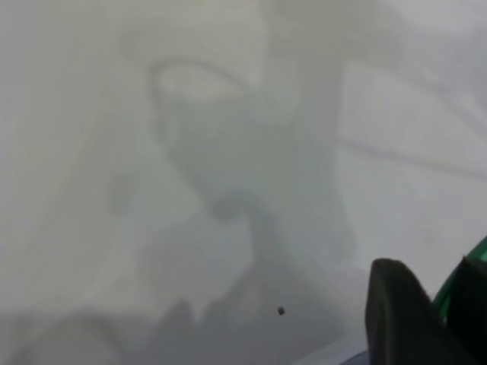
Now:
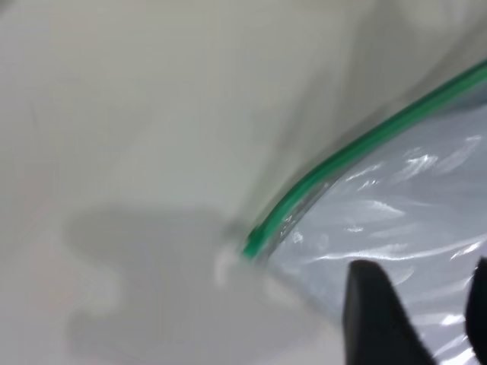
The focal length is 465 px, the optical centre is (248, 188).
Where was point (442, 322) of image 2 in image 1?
out of view
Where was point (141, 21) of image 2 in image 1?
out of view
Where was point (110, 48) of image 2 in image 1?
out of view
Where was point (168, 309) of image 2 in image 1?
out of view
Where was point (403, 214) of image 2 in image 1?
out of view
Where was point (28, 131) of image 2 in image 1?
out of view
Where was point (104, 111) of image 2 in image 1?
out of view
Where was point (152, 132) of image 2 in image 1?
out of view
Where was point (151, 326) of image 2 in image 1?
out of view
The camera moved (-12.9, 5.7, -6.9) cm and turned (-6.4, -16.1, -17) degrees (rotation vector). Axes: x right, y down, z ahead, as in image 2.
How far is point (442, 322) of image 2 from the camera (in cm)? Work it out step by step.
Match in image 1: out of view, so can't triangulate
Depth by eye ~ 32.2 cm
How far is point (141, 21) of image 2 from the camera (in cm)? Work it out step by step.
Match in image 1: out of view, so can't triangulate
Depth by eye ~ 28.5 cm
